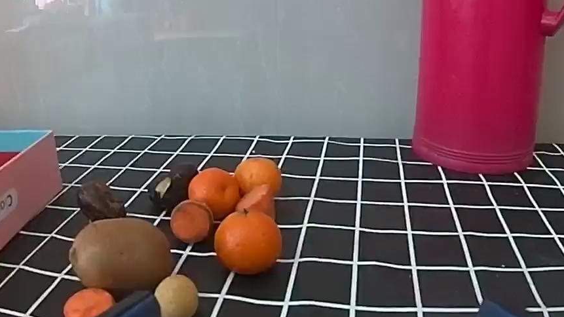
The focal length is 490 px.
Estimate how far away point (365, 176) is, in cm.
45.0
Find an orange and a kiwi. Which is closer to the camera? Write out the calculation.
Orange: at (247, 243), depth ≈ 29.3 cm
Kiwi: at (112, 252), depth ≈ 25.4 cm
Comparison: 25.4 < 29.3
Closer: kiwi
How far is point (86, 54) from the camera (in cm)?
56.5
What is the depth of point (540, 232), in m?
0.35
